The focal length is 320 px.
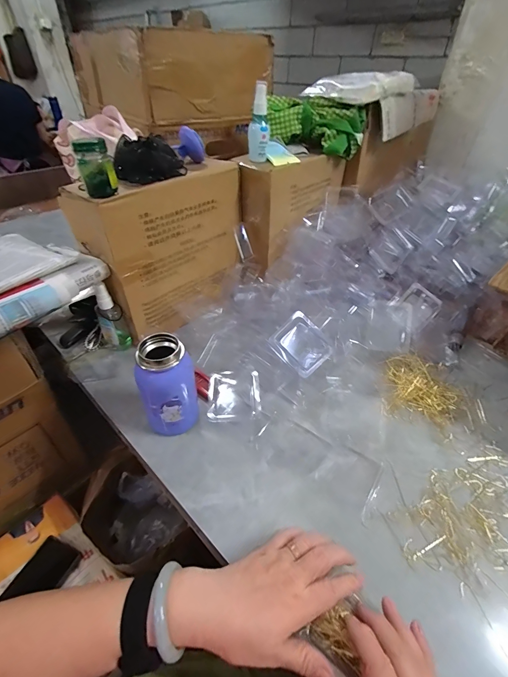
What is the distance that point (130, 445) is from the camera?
46.8 cm

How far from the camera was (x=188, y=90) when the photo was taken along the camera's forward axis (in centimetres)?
66.3

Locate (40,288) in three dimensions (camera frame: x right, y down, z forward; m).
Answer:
(-0.296, -0.070, 0.451)

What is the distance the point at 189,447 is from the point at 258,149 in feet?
1.759

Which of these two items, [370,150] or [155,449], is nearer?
[155,449]

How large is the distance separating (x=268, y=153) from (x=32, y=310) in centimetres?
49.2

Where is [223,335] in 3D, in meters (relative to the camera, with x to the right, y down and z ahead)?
(-0.055, -0.006, 0.584)

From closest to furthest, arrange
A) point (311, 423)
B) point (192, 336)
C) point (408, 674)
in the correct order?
point (408, 674)
point (311, 423)
point (192, 336)

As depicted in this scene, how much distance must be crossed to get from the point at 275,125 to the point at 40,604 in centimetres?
80.5

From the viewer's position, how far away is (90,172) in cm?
43.5

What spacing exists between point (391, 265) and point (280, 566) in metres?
0.610

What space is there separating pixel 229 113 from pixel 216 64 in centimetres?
9.4

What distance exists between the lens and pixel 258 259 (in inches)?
26.71

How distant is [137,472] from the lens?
2.431 ft

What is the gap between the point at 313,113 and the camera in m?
0.645

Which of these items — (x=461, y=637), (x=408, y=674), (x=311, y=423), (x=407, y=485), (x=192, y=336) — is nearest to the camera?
(x=408, y=674)

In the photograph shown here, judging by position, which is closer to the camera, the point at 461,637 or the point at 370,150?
the point at 461,637

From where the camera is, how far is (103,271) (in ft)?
1.678

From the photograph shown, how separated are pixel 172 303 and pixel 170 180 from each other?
8.73 inches

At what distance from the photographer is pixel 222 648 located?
26.8 cm

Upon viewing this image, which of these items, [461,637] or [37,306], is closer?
[461,637]

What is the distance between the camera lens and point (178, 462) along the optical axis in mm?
446

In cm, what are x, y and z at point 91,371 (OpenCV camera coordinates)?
(-28.2, 5.8, 56.7)
